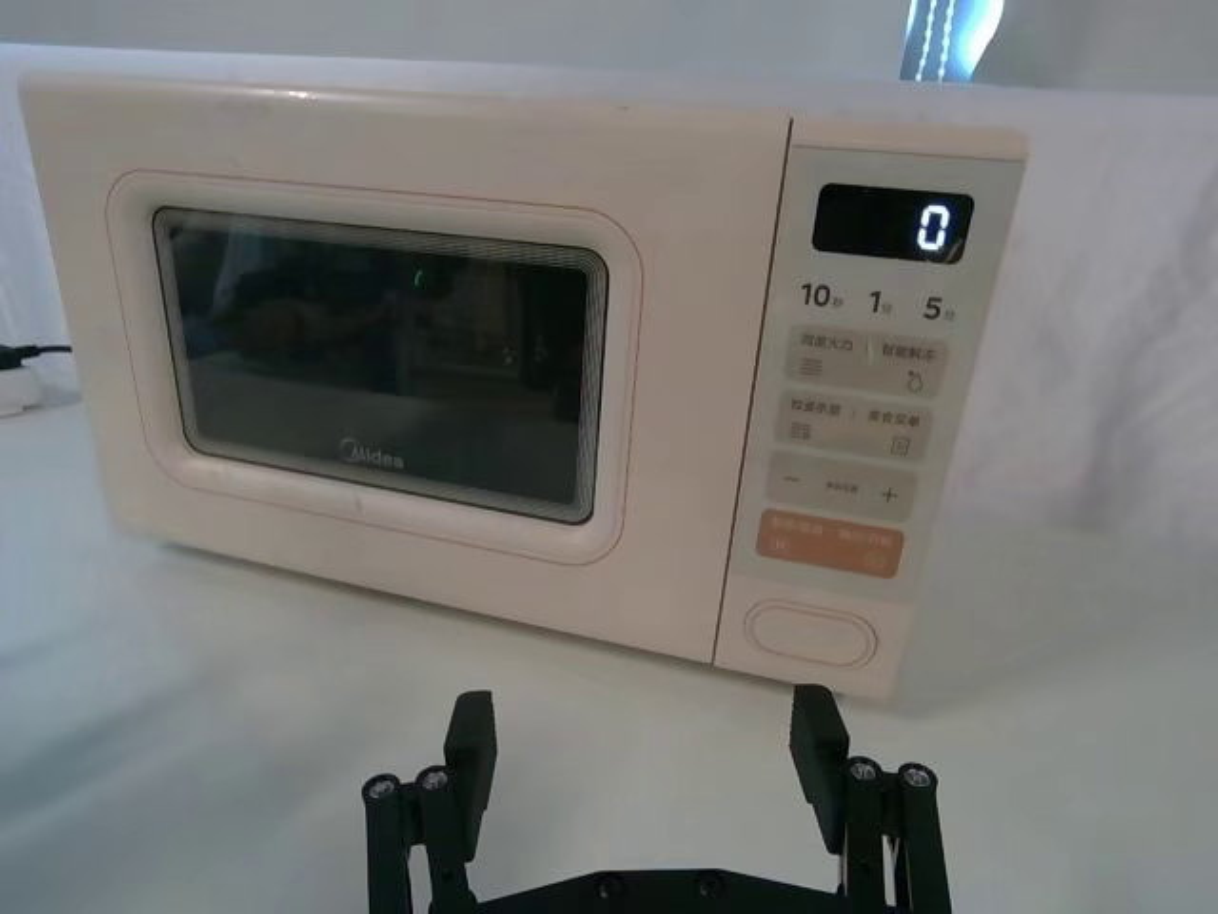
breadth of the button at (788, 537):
2 cm
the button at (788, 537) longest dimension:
6 cm
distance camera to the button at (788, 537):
32 cm
